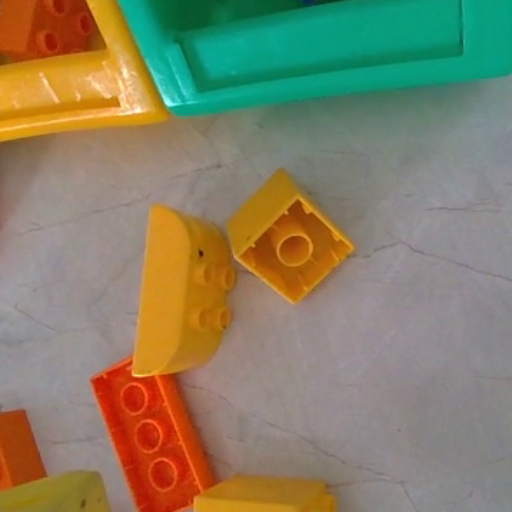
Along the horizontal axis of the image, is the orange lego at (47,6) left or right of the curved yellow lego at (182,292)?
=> left
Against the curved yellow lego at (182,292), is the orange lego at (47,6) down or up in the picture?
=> up
